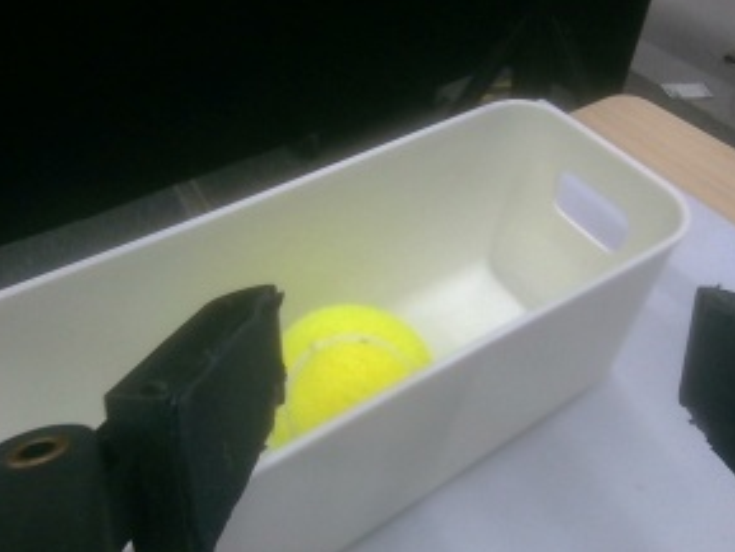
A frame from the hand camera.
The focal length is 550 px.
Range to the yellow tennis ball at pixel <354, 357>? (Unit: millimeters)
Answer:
189 millimeters.
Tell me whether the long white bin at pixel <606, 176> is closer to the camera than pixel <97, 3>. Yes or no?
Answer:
Yes.
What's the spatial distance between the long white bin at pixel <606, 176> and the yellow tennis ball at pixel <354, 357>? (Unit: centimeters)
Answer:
12.1 centimeters.
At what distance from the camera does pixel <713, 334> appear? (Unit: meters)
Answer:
0.082 meters.
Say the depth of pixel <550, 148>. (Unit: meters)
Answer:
0.230 meters.
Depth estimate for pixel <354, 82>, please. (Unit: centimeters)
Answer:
124.9 centimeters.
